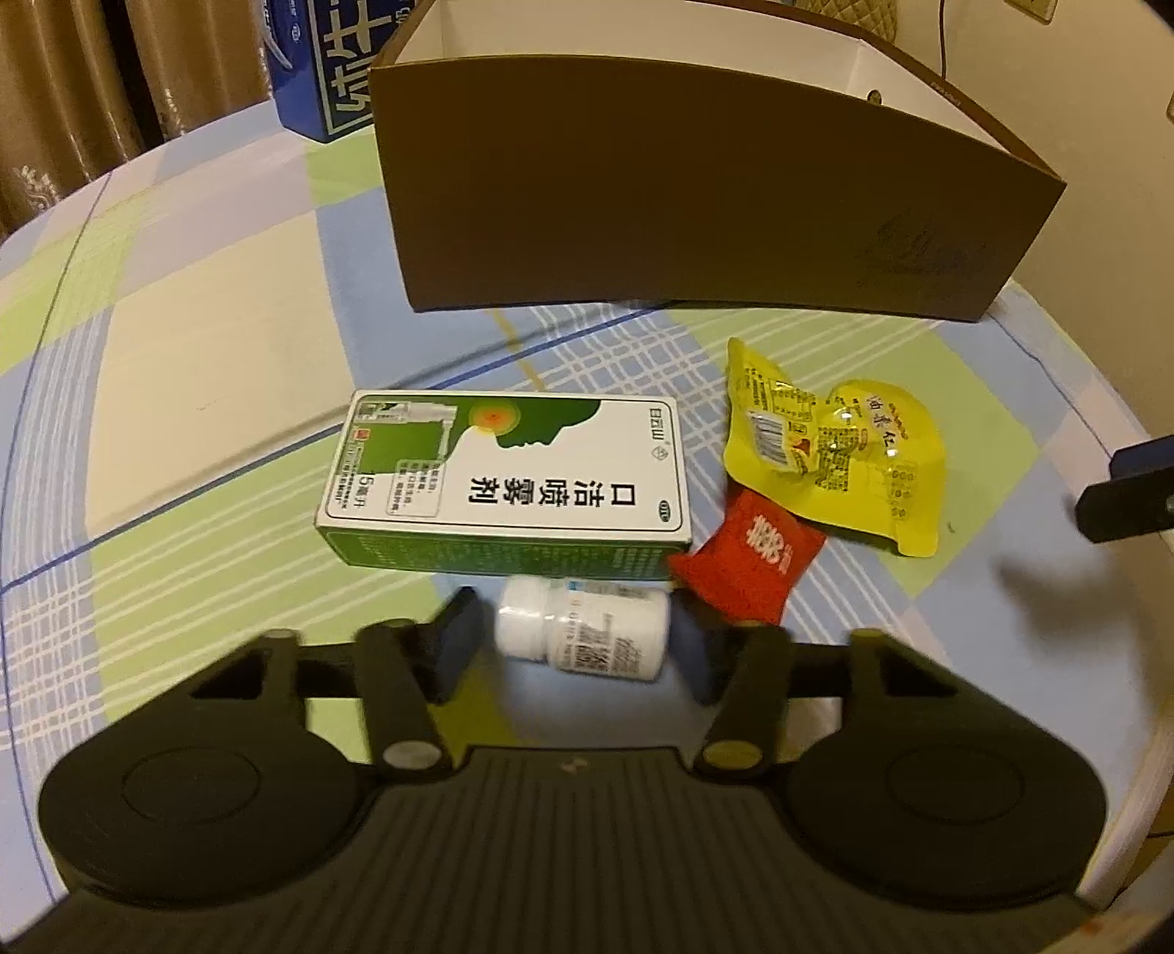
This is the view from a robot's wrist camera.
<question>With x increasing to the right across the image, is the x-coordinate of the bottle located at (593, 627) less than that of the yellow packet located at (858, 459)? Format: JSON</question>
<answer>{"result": "yes"}</answer>
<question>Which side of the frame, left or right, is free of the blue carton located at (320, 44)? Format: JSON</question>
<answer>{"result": "right"}</answer>
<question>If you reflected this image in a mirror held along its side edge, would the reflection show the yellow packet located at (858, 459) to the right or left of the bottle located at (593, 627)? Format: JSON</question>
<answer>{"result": "left"}</answer>
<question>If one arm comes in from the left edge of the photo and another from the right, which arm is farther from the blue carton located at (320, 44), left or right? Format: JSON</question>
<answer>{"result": "right"}</answer>
